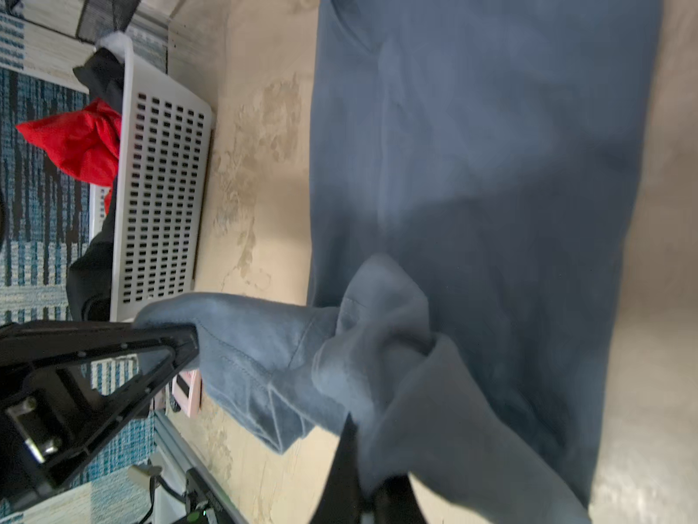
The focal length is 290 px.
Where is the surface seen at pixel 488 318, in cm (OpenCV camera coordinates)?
(7.4, 2.8, 15.2)

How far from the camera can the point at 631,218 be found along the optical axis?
0.395 feet

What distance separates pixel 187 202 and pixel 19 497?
0.35m

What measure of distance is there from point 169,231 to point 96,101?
7.32 inches

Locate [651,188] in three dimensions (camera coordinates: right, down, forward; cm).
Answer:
(12.8, -2.9, 11.6)

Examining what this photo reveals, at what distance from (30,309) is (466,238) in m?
0.70

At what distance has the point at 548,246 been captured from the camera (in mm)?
136

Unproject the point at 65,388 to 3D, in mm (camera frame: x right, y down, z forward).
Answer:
(-144, 60, 159)

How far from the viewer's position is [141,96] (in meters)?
0.35

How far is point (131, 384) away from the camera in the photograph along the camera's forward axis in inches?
6.58

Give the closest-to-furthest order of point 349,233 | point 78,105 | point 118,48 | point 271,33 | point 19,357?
point 19,357
point 349,233
point 271,33
point 118,48
point 78,105

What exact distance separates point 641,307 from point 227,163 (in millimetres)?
429

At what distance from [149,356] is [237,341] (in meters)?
0.05

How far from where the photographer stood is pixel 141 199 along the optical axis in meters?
0.38

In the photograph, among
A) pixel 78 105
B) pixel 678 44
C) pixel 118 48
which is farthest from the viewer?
pixel 78 105

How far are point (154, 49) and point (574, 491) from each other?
855 mm

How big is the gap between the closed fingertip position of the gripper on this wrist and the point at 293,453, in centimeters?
25.6

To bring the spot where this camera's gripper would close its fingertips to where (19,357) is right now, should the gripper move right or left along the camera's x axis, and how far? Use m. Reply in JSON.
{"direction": "left", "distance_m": 0.141}

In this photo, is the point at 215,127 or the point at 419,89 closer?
the point at 419,89

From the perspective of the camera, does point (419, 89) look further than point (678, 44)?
Yes

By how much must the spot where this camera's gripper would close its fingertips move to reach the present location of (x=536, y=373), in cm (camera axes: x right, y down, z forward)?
(8.9, 0.2, 4.7)

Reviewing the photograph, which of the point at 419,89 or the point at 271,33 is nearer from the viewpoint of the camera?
the point at 419,89

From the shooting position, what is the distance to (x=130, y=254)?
1.291ft

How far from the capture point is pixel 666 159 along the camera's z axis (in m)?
0.11

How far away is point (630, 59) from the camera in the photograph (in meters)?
0.12

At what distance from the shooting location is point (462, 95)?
158mm

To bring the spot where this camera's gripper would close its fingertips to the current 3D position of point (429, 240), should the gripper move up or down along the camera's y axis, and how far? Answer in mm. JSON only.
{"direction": "up", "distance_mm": 62}
